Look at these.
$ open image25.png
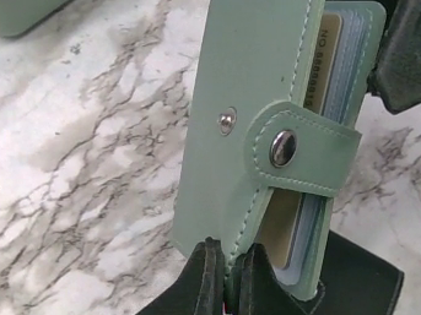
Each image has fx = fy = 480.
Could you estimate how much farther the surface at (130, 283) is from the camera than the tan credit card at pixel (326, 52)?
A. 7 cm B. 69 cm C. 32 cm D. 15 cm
D.
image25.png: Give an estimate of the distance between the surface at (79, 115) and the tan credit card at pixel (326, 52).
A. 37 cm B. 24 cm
B.
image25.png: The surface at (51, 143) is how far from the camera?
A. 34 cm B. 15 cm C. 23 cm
A.
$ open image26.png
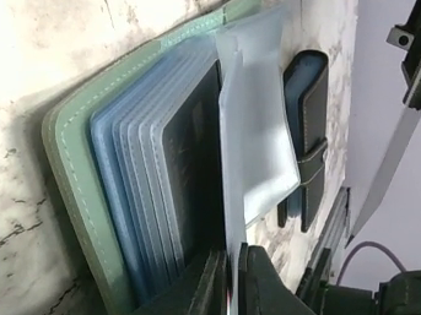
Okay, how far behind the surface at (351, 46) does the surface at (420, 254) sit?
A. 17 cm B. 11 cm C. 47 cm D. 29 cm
B.
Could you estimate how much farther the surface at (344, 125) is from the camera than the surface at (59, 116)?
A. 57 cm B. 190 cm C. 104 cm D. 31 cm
A.
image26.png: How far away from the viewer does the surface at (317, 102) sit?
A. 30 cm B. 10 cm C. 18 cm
A.
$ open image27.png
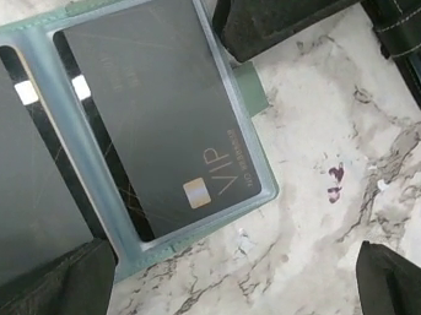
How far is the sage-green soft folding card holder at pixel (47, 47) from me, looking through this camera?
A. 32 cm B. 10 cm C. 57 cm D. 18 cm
D.
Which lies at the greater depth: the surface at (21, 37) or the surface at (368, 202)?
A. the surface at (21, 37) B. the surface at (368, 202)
B.
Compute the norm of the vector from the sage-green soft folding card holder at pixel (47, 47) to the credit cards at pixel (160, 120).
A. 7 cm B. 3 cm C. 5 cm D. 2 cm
C.
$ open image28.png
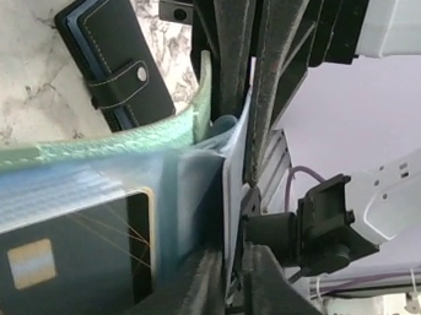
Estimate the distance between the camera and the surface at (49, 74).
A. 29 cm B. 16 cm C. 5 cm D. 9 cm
A.
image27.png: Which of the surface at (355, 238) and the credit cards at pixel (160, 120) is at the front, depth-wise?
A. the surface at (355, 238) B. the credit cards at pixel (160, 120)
B.
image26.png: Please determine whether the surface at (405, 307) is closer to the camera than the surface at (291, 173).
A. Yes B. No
B.
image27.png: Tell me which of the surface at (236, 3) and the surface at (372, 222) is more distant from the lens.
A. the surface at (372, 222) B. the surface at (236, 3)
A.
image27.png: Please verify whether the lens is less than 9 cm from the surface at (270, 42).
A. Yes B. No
B.
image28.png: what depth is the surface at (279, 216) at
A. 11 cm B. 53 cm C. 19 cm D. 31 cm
B.
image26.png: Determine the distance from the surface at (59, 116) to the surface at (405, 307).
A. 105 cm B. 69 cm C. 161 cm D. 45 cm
D.
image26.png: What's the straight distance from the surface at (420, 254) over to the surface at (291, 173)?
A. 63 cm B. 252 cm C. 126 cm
A.
